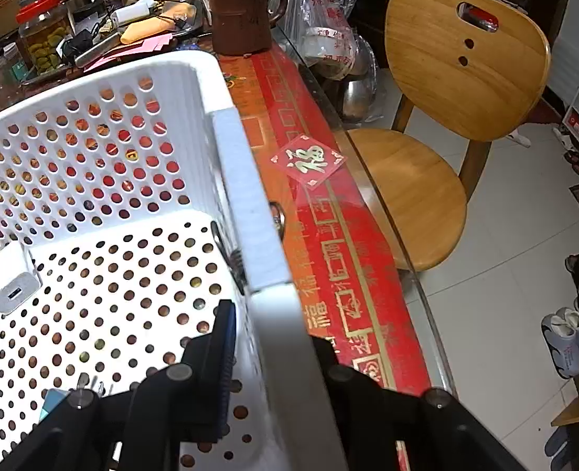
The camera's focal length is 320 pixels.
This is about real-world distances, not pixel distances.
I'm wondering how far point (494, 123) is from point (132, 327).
Roughly 76.3 cm.

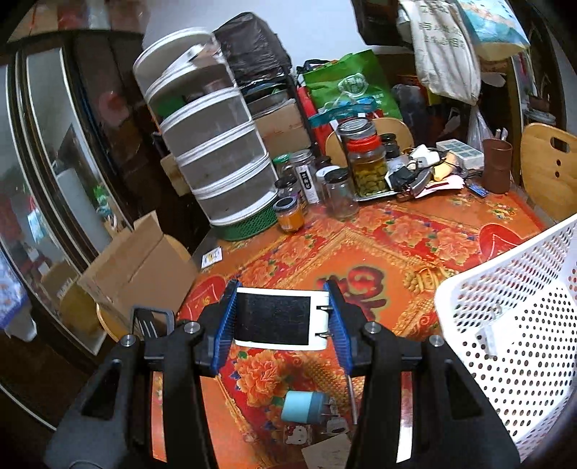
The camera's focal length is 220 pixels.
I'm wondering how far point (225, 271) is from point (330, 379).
Roughly 36.2 cm.

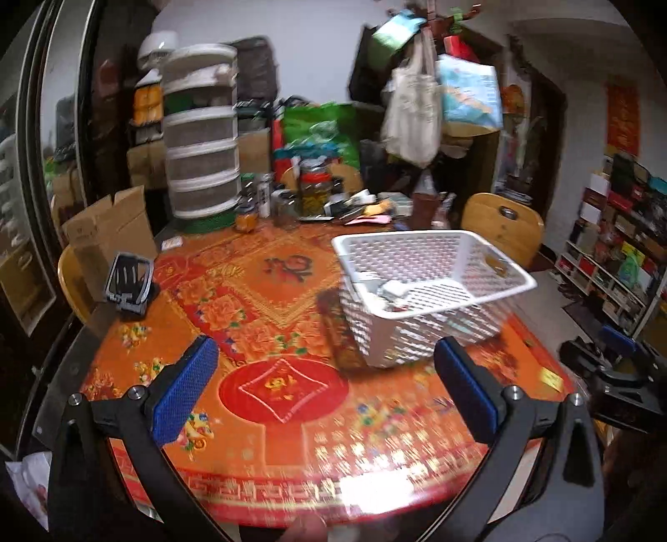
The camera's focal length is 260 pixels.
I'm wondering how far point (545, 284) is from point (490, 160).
Roughly 130.1 cm.

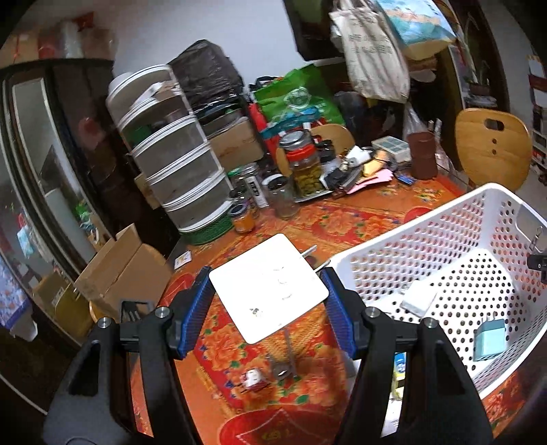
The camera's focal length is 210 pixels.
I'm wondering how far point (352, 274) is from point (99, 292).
Roughly 50.1 cm.

